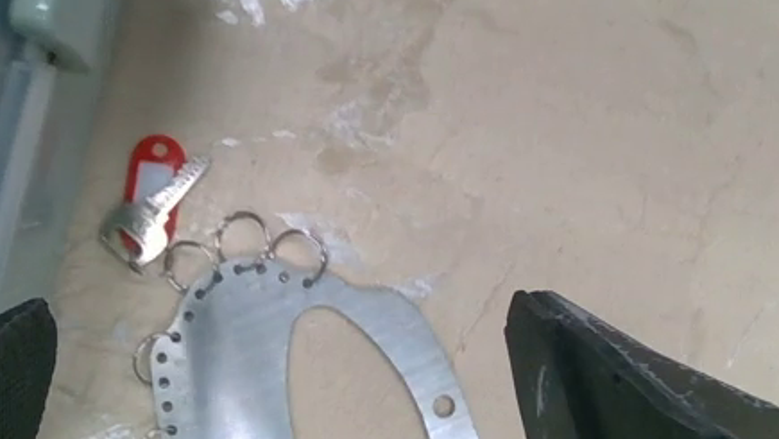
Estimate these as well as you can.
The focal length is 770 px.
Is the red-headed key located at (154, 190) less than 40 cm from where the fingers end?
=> yes
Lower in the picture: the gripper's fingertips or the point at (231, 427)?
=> the point at (231, 427)
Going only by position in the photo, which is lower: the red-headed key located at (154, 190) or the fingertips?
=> the fingertips
